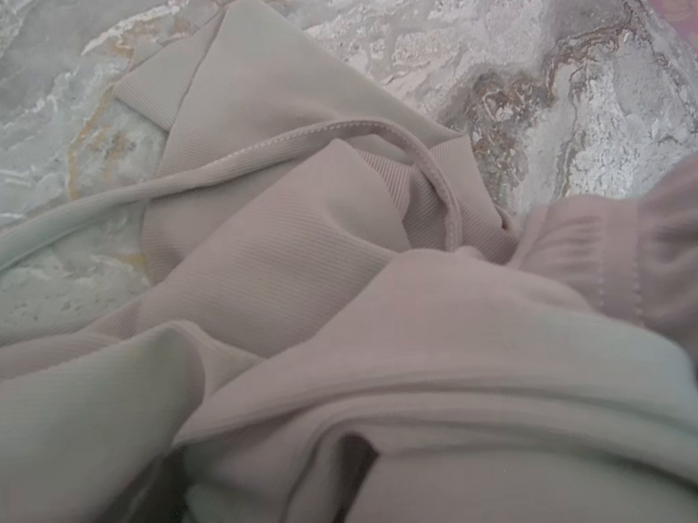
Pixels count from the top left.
(1) I'd like to know the distance between pixel (x=133, y=514) and pixel (x=545, y=199). I need it in metres.
Solution: about 0.204 metres
(2) How far away from the viewer does pixel (x=133, y=514) sit? I need it in metres.
Solution: about 0.078 metres
(3) How far back from pixel (x=87, y=211) is pixel (x=321, y=14) along the optical axis? I need it in metres.
Solution: about 0.052 metres
(4) What's the range from the camera to pixel (x=63, y=108)? I need it in metres.
Solution: about 0.155 metres
(5) Roughly how far is pixel (x=321, y=14) from pixel (x=237, y=27) in the actual scene? I need it in metres.
Solution: about 0.041 metres
(6) What's the camera depth reading for pixel (x=545, y=199)? I need it in metres.
Solution: about 0.219 metres
